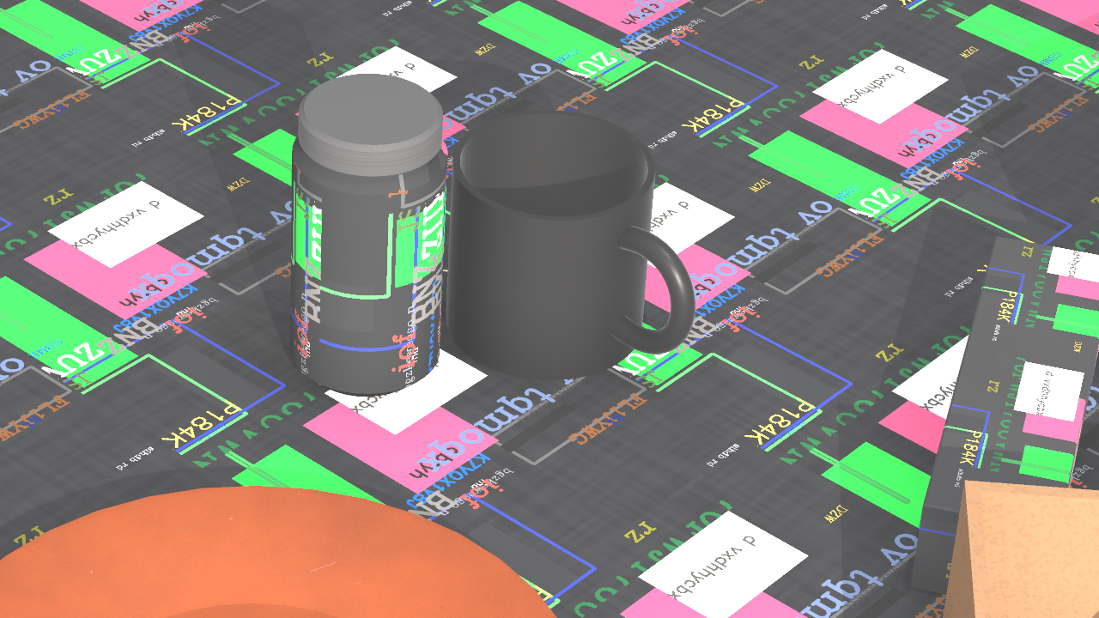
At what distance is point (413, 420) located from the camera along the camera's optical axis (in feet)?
4.312

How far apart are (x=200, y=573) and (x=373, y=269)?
0.144 meters

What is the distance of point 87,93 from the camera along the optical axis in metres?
1.500

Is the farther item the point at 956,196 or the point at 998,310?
the point at 956,196

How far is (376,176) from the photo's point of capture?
1.260 m

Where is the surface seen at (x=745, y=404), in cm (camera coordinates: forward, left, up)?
(133.4, -7.9, -3.9)

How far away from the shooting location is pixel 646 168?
1.334 m

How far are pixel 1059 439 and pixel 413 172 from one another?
26.8 centimetres

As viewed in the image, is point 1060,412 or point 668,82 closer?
point 1060,412

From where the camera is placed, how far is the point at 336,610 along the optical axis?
1.210 m

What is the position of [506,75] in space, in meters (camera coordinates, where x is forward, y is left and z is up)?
(1.532, 0.020, 0.108)

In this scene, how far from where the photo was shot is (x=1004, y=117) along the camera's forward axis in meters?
1.525

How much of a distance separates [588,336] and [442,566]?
15.3cm

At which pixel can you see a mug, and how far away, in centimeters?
(556,266), 130.8 centimeters

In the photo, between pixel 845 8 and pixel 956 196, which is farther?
pixel 845 8

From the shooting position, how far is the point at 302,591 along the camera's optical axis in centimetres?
121.6

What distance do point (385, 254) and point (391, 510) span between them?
105 mm

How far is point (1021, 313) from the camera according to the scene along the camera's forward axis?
1.325m
